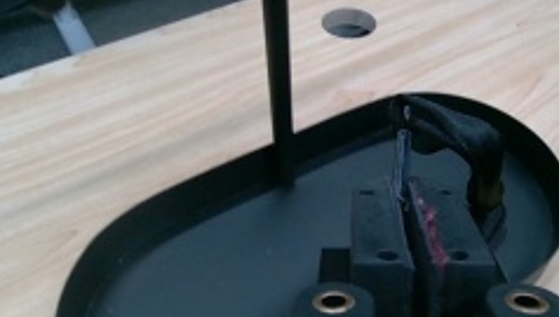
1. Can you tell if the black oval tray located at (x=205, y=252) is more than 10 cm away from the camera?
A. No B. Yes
B. Yes
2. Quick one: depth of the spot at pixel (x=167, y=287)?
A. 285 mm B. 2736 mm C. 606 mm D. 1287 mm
A. 285 mm
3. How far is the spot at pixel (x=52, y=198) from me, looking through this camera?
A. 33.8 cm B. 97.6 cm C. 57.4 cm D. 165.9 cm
A. 33.8 cm
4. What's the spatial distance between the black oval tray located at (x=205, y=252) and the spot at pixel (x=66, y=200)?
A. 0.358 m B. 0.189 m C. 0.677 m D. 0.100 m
D. 0.100 m
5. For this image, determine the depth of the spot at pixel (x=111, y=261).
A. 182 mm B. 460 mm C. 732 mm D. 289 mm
D. 289 mm
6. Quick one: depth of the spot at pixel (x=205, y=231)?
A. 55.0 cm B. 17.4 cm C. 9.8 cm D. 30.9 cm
D. 30.9 cm
